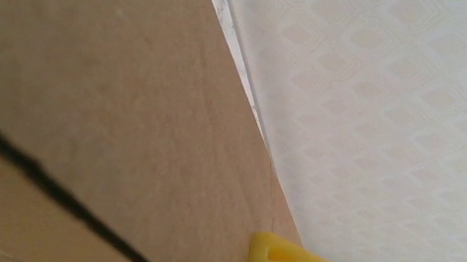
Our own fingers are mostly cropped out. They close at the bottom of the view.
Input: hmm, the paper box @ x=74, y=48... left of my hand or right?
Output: Left
